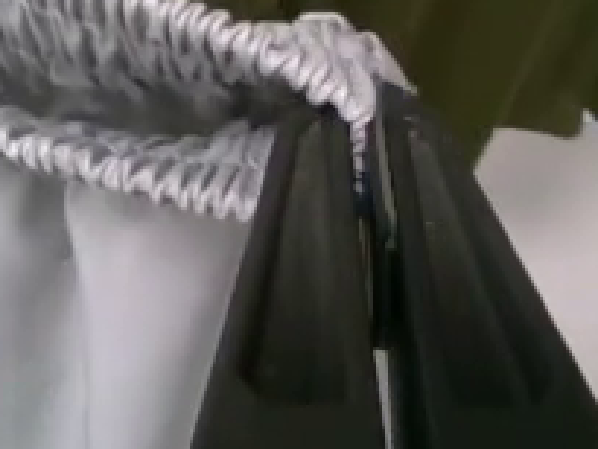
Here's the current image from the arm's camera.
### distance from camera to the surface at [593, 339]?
120.2 cm

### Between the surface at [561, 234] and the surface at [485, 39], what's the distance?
77.9 cm

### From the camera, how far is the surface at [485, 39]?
55.3 cm

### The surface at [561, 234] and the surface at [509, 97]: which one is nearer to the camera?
the surface at [509, 97]

